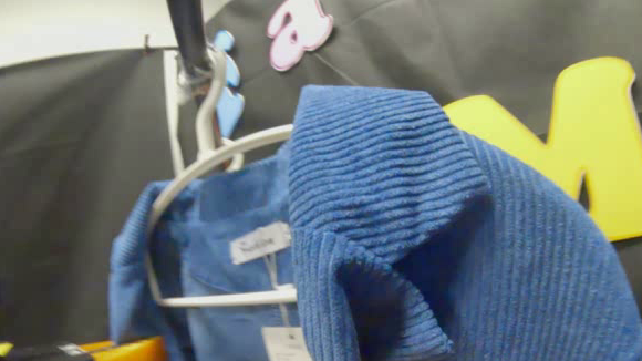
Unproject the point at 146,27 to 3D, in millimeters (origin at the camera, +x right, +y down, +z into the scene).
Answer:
(-963, -985, 1619)

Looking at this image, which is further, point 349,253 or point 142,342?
point 142,342

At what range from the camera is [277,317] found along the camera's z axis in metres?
0.19

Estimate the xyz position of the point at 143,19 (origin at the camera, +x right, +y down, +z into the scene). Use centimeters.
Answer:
(-100.8, -106.2, 163.3)

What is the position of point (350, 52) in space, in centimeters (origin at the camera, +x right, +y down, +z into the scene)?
(5.7, -31.7, 72.5)

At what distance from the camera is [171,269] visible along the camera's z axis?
0.881ft

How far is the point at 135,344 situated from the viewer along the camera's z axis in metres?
0.23

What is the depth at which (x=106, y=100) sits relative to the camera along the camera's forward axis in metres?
1.11

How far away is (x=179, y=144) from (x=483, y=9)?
1.04m

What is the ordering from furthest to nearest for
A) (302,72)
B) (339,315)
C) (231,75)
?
(231,75), (302,72), (339,315)

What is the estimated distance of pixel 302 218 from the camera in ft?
0.36

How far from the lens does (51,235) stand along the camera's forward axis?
3.214ft

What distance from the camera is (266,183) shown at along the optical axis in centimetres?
21.4

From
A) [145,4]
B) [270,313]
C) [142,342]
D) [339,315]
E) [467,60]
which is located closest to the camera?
[339,315]

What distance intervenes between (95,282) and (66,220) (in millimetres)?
266

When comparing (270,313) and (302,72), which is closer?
(270,313)

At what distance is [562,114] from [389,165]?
47.5 cm

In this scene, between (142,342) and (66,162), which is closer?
(142,342)

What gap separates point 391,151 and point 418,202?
0.068 feet

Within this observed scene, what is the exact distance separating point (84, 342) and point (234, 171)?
1197 mm

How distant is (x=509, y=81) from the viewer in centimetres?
49.8

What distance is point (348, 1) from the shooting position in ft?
2.42

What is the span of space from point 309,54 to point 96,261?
1.01 meters
